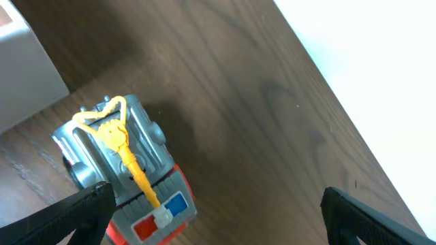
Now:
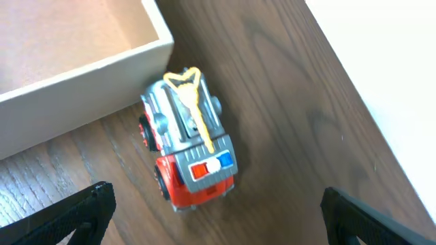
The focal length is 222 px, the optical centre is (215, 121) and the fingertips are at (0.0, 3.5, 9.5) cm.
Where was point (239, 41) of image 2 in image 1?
[169, 10]
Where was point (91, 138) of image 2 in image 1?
out of view
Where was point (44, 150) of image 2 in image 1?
out of view
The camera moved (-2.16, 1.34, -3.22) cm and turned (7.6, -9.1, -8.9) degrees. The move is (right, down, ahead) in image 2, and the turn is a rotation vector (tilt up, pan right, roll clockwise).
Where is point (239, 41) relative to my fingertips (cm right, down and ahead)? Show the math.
Same point in image 1: (169, 10)
Lens distortion: small
Without the rotation = (169, 10) rotated by (-7.6, 9.1, 8.9) degrees = (221, 43)
Disparity in x = 221 - 239 = -18 px
Pixels from centre = 221 - 215 = 6 px
Depth = (focal length * move right - pixels from centre * move ahead) / disparity = (222 * (-2.16) - 6 * (-3.22)) / (-18) = (-479.52 - (-19.32)) / (-18) = -460.2 / (-18) = 25.6 cm
Right of the camera = (x - centre x) * depth / focal length = (239 - 215) * 25.6 / 222 = 2.8 cm
Down from the camera = (y - centre y) * depth / focal length = (41 - 121) * 25.6 / 222 = -9.2 cm
Offset = (right, down, depth) - fingertips = (2.8, -9.2, 25.6) - (0.0, 3.5, 9.5) = (2.8, -12.7, 16.1) cm
Is that point where the fingertips would close? no
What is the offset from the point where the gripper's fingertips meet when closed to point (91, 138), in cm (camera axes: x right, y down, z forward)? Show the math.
Same point in image 1: out of view, so can't triangulate
Estimated depth: about 18.7 cm
Right of the camera: about -10.6 cm
Down from the camera: about 1.4 cm
Offset = (right, down, depth) - fingertips = (-10.6, 1.4, 18.7) - (0.0, 3.5, 9.5) = (-10.6, -2.1, 9.2) cm
Is that point where the fingertips would close? no
